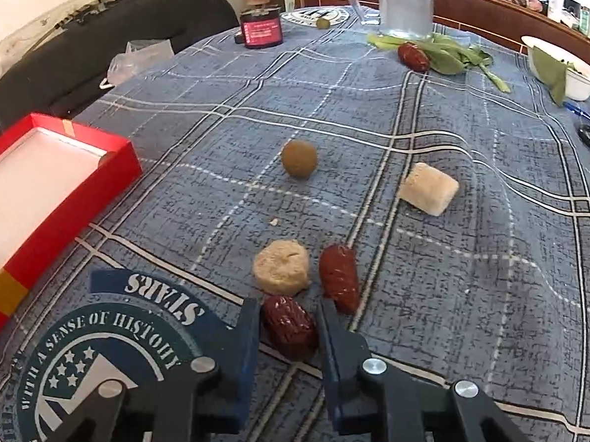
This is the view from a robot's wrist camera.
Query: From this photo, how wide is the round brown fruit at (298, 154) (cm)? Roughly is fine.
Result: 2
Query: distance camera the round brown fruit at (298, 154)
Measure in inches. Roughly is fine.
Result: 7
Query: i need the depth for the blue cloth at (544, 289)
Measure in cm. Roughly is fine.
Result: 11
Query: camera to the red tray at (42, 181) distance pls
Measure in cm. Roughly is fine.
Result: 21
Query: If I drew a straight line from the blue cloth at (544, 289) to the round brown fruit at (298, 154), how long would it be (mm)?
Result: 157
